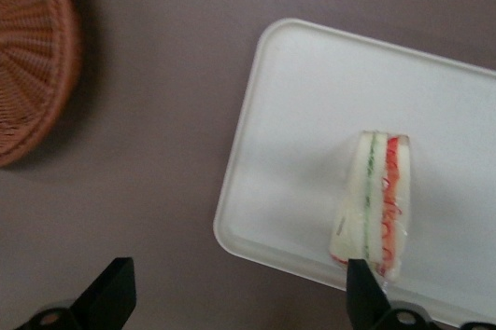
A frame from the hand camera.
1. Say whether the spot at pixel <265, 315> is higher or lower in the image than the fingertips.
The spot at pixel <265, 315> is lower in the image.
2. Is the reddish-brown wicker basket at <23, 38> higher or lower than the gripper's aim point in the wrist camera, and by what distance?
Moving 131mm up aligns it.
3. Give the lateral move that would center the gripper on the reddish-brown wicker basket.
Around 259mm left.
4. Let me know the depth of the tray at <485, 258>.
The tray at <485, 258> sits about 378mm away.
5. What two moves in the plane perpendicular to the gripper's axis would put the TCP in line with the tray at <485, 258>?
It's 239mm right and 100mm down in the gripper's frame.
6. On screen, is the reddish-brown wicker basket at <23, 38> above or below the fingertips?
In the picture, the reddish-brown wicker basket at <23, 38> is above the fingertips.
